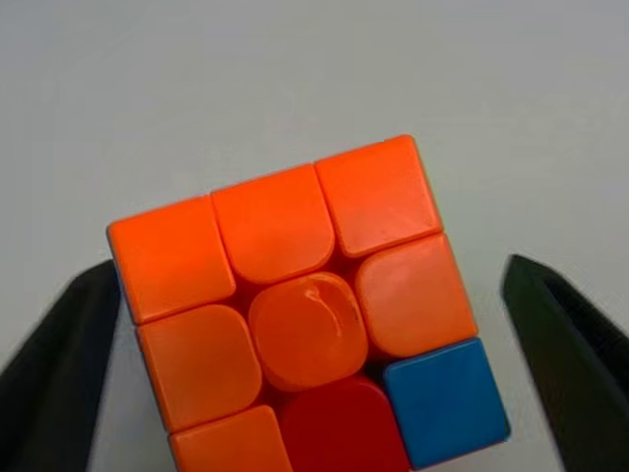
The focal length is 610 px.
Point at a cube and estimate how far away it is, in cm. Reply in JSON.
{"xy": [290, 274], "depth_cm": 10.4}
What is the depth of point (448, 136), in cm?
17.1
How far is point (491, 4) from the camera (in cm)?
17.5
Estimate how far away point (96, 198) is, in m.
0.167
